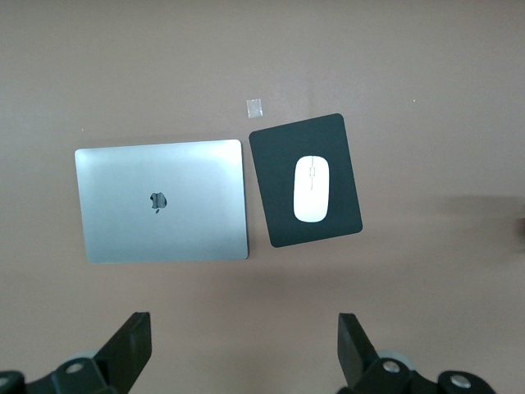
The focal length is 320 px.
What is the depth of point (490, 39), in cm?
50.1
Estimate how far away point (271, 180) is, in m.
0.556
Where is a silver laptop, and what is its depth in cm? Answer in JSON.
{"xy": [165, 201], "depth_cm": 56.3}
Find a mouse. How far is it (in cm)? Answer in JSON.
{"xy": [312, 170], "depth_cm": 54.4}
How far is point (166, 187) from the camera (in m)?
0.560
